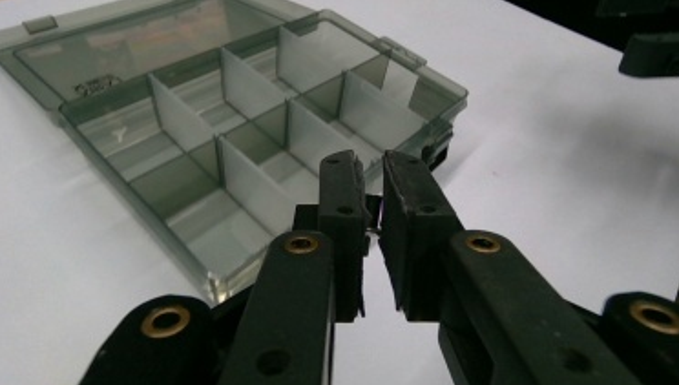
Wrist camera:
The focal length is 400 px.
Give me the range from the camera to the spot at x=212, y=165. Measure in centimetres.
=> About 20.7 centimetres.
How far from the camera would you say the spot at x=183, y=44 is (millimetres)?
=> Maybe 307 millimetres.
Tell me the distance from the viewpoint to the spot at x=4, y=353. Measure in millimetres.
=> About 161 millimetres from the camera.
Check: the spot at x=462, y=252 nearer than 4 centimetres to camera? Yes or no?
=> No.
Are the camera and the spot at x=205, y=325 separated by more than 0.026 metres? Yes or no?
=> Yes.
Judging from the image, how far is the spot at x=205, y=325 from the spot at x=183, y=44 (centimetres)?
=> 29.9 centimetres
